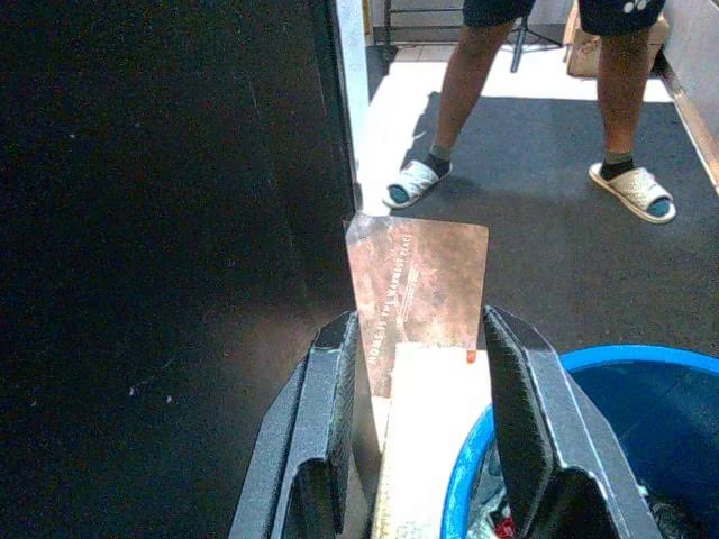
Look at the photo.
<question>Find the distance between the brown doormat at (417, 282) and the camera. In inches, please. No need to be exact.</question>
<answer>About 43 in</answer>
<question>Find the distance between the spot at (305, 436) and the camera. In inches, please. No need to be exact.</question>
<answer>About 3 in</answer>
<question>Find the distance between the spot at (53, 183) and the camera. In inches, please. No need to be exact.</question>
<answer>About 4 in</answer>
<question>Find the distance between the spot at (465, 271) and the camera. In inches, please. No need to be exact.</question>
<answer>About 43 in</answer>
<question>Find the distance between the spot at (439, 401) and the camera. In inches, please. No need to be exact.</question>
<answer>About 26 in</answer>
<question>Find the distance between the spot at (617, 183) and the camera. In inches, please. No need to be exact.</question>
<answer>About 48 in</answer>
